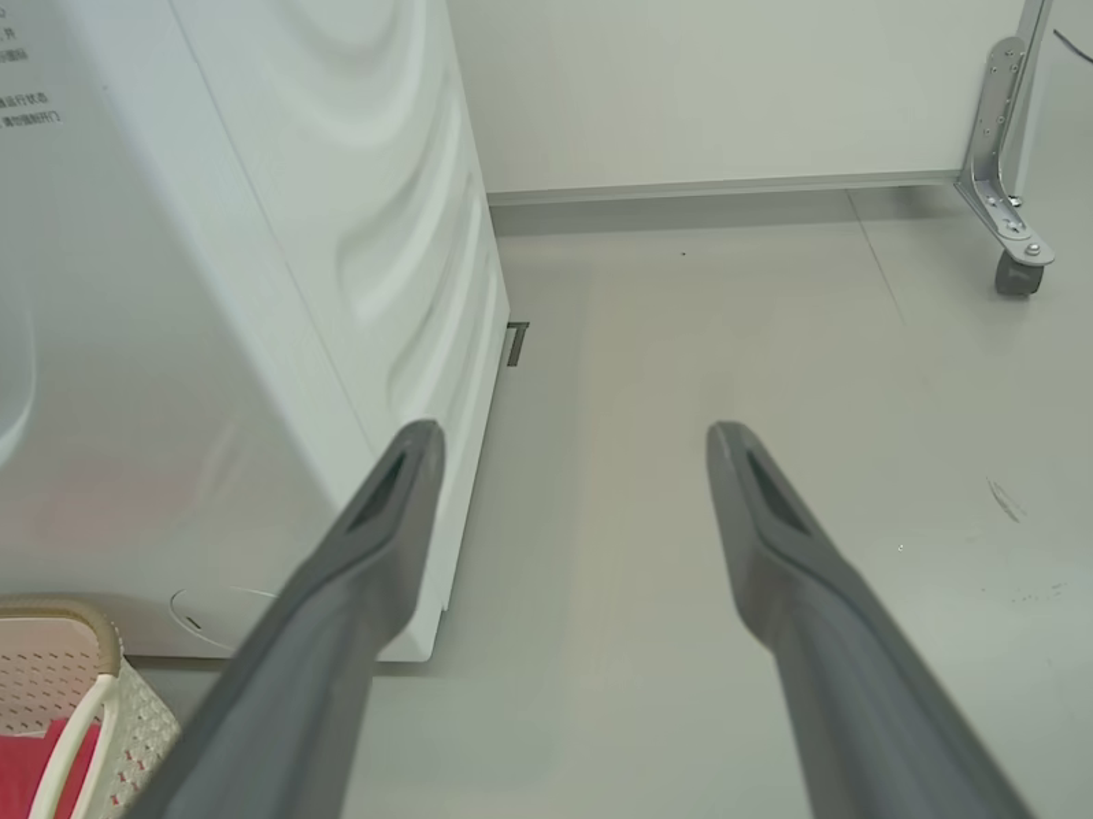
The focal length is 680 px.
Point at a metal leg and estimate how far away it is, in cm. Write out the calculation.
Location: (995, 204)
Edges: (986, 72), (1014, 295)
Size in pixels = sqrt((1014 - 986)^2 + (295 - 72)^2) = 225 px
Real size ≈ 25.4 cm
Depth = focal length * real size / size in pixels = 680 * 25.4 / 225 = 76.8 cm
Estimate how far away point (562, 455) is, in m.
0.671
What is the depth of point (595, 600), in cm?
54.8
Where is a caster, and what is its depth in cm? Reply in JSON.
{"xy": [1019, 275], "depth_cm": 71.3}
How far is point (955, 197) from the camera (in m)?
0.900
